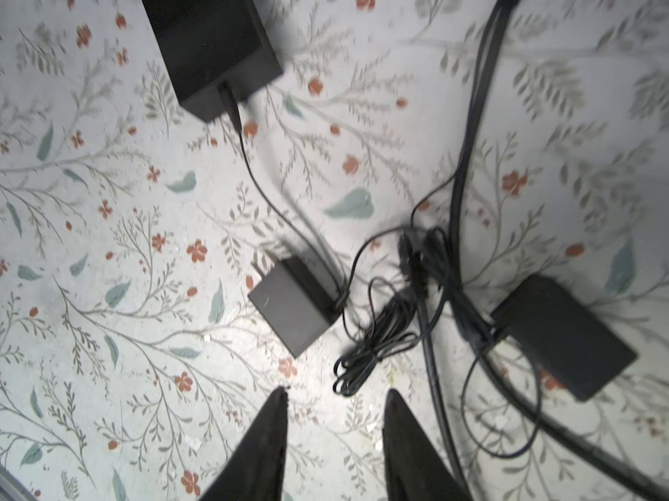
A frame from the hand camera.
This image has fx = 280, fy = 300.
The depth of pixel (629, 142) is 148 mm.
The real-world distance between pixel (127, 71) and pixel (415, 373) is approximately 302 mm.
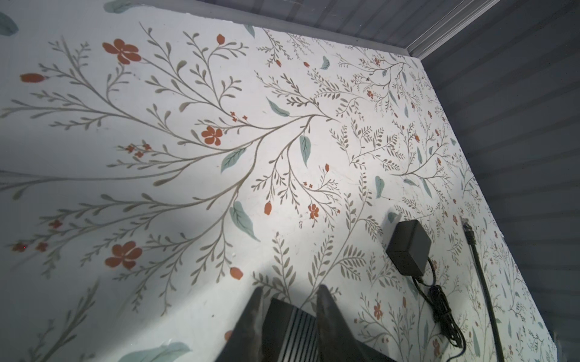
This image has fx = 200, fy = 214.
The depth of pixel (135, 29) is 148 mm.
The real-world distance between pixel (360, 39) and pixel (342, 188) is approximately 316 mm.
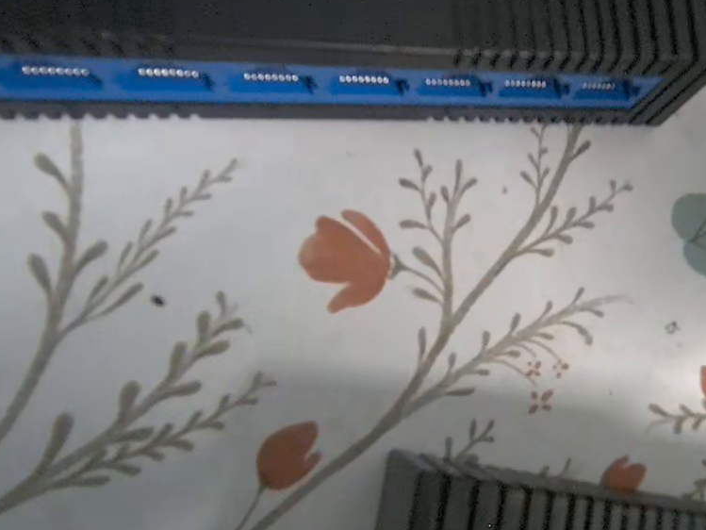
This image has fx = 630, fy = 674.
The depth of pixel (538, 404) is 115 mm.
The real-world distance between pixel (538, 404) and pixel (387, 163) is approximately 51 mm.
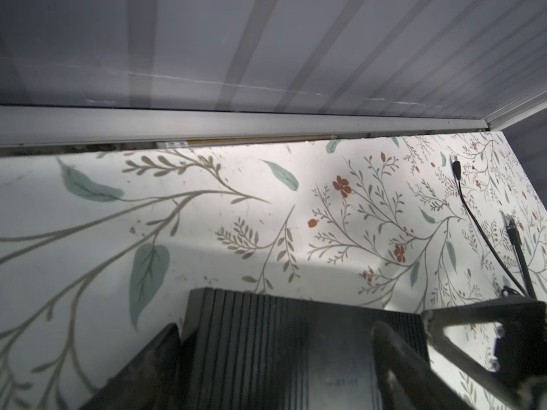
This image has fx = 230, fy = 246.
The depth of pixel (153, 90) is 146 mm.
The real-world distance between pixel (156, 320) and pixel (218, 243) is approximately 43 mm.
